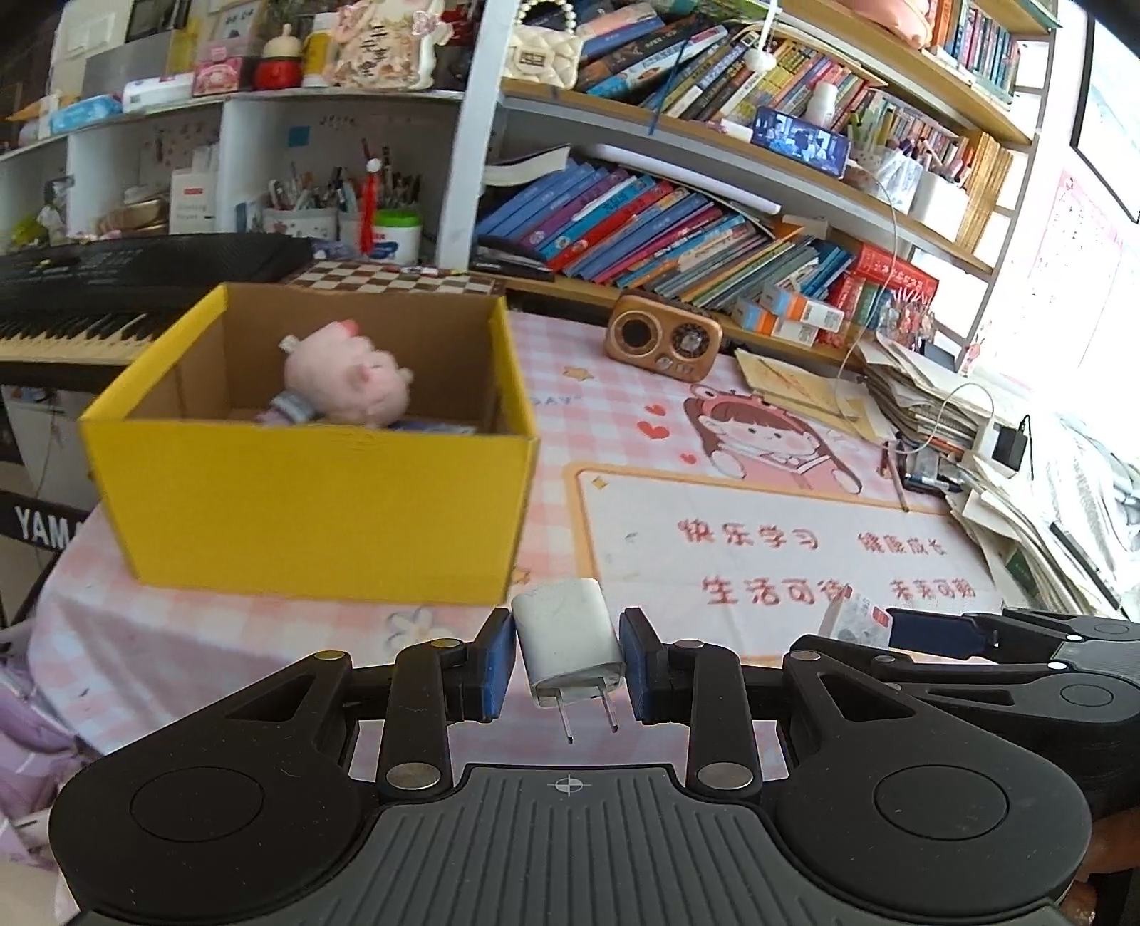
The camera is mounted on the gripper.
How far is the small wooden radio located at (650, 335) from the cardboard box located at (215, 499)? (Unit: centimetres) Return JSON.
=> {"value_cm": 52.2}
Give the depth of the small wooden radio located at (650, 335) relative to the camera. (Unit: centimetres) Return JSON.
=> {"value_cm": 62.2}
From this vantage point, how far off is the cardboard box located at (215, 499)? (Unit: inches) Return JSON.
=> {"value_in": 8.7}
